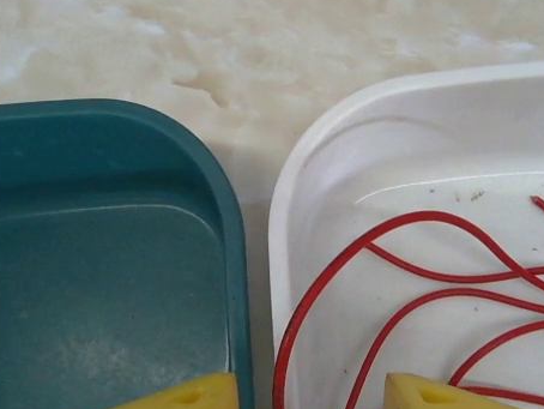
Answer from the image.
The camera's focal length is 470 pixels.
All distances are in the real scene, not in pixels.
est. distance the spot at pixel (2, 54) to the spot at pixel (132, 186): 0.106 meters.
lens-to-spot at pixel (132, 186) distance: 0.203 meters.
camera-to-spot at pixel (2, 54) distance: 0.242 meters.
